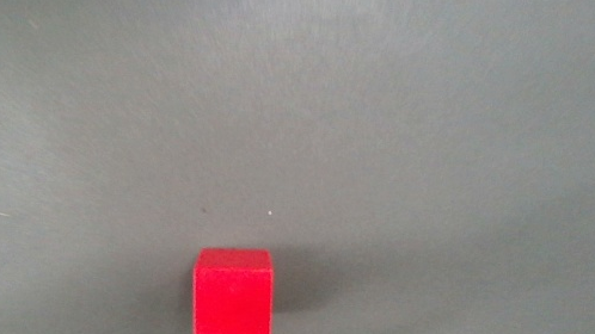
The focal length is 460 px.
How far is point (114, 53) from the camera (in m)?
0.221
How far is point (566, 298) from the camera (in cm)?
24.0
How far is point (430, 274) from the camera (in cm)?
23.8
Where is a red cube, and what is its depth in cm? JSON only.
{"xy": [232, 277], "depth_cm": 19.8}
